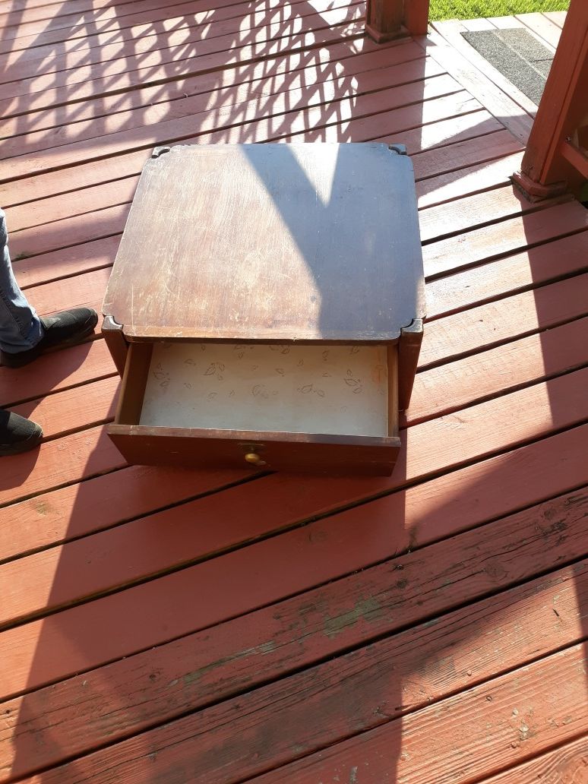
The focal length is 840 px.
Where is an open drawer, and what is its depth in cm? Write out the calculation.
Pixel: (261, 406)
Edges: (120, 403), (397, 409)
Apparent size = sqrt((397 - 120)**2 + (409 - 403)**2) = 277 px
Actual size ~ 52.8 cm
Distance from the camera = focal length * actual size / apparent size = 840 * 52.8 / 277 = 160.1 cm
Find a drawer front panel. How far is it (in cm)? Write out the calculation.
Pixel: (256, 450)
Edges: (115, 444), (395, 458)
Apparent size = sqrt((395 - 115)**2 + (458 - 444)**2) = 280 px
Actual size ~ 50.3 cm
Distance from the camera = focal length * actual size / apparent size = 840 * 50.3 / 280 = 150.9 cm
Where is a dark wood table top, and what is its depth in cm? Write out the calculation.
Pixel: (270, 245)
Edges: (118, 254), (418, 238)
Apparent size = sqrt((418 - 118)**2 + (254 - 238)**2) = 300 px
Actual size ~ 58.1 cm
Distance from the camera = focal length * actual size / apparent size = 840 * 58.1 / 300 = 162.7 cm
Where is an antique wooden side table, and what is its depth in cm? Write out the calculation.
Pixel: (267, 308)
Edges: (209, 466), (326, 146)
Apparent size = sqrt((326 - 209)**2 + (466 - 146)**2) = 341 px
Actual size ~ 65.0 cm
Distance from the camera = focal length * actual size / apparent size = 840 * 65.0 / 341 = 160.1 cm
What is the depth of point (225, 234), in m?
1.636
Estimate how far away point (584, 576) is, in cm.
153.9
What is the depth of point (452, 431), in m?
1.736
